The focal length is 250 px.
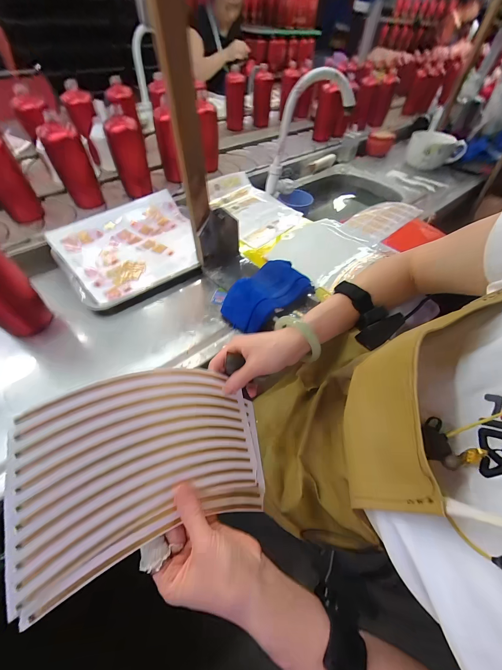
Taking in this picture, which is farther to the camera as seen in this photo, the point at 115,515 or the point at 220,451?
the point at 220,451

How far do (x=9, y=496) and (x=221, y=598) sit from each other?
7.73 inches

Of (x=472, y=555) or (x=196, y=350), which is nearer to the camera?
(x=472, y=555)

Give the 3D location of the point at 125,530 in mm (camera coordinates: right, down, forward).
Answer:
(-115, 179, 231)

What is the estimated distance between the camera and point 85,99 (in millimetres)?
717

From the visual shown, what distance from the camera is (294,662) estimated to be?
211 mm

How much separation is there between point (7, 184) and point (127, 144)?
0.936 ft

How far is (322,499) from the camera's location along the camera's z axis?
14.68 inches

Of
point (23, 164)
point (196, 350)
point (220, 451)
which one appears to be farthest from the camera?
point (23, 164)

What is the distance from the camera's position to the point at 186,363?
413mm

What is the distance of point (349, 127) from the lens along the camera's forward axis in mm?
1141

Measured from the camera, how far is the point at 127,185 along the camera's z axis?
715 millimetres

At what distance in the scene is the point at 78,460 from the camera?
0.223 meters

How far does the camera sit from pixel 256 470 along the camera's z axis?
1.131 feet

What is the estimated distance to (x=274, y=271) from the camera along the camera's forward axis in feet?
1.635

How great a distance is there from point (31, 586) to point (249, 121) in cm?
161.9

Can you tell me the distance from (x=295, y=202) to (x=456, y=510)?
0.811 m

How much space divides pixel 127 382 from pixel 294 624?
0.268 meters

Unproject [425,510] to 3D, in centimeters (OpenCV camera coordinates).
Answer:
(11.0, 11.1, 16.0)

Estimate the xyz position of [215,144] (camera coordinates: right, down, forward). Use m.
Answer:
(-0.118, -0.623, 0.827)

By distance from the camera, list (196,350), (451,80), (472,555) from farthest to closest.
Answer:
(451,80) > (196,350) > (472,555)

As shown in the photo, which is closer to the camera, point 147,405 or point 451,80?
point 147,405

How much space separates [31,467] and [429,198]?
1.143 metres
